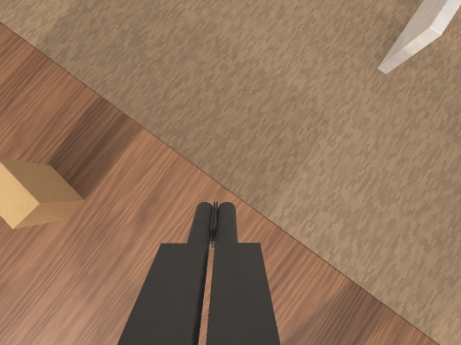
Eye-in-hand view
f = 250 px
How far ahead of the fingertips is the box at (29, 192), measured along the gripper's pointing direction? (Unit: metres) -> The box at (29, 192) is 0.09 metres ahead.
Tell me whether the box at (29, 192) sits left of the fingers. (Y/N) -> Y
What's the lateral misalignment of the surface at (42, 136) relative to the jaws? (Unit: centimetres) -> Approximately 27 centimetres to the left.
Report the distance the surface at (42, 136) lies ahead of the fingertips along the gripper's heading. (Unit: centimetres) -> 21 centimetres along the approach axis.
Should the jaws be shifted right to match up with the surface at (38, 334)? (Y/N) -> N
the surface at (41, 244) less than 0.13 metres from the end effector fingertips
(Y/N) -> N
